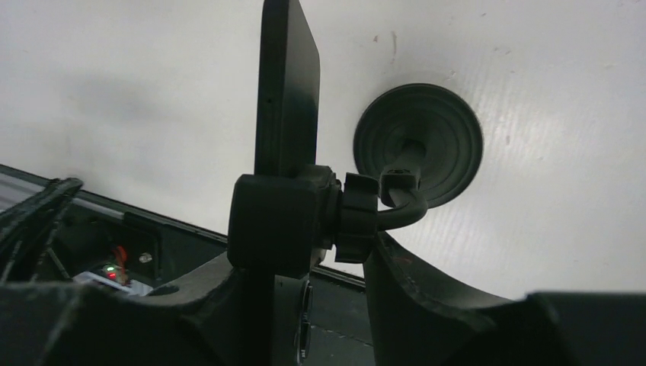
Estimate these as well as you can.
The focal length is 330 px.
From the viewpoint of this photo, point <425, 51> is 27.5 centimetres away.
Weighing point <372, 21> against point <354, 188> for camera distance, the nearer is point <354, 188>.
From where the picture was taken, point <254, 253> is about 8.8 centimetres away.
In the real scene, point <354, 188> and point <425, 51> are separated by 21.7 centimetres, point to point.
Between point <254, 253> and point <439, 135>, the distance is 22.8 centimetres.
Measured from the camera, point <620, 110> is 24.0 centimetres away.
